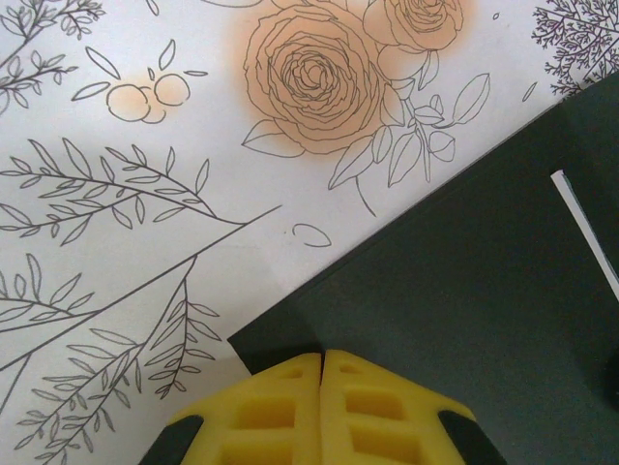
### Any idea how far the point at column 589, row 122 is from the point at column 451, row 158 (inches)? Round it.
approx 2 in

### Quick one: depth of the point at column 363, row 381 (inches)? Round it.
It's about 3 in away.

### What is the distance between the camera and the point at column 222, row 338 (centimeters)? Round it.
Roughly 9 cm from the viewpoint.

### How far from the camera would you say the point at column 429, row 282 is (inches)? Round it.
4 in.

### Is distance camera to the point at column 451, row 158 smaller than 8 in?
yes

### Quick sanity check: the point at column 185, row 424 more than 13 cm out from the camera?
no

